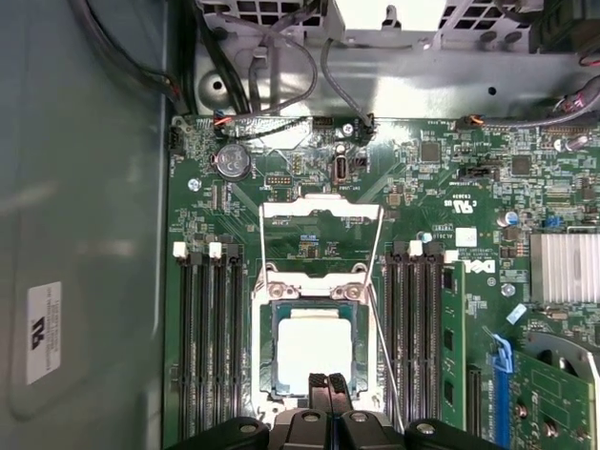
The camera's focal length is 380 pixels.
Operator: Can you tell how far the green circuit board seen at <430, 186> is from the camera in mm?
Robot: The green circuit board seen at <430, 186> is at a depth of 236 mm.
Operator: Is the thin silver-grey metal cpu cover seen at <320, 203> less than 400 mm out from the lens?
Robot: yes
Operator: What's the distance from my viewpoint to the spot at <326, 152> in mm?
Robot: From the viewpoint of this photo, the spot at <326, 152> is 236 mm away.
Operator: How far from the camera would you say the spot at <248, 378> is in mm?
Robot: The spot at <248, 378> appears at a camera distance of 226 mm.
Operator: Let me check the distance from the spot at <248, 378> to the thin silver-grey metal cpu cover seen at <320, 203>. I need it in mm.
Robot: Measured in 3D, the distance from the spot at <248, 378> to the thin silver-grey metal cpu cover seen at <320, 203> is 114 mm.
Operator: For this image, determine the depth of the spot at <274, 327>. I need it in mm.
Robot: The camera sees the spot at <274, 327> at a depth of 225 mm.
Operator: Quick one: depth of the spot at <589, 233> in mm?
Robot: The distance between the lens and the spot at <589, 233> is 235 mm.
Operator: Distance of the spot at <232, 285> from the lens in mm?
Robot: The picture puts the spot at <232, 285> at a depth of 226 mm.
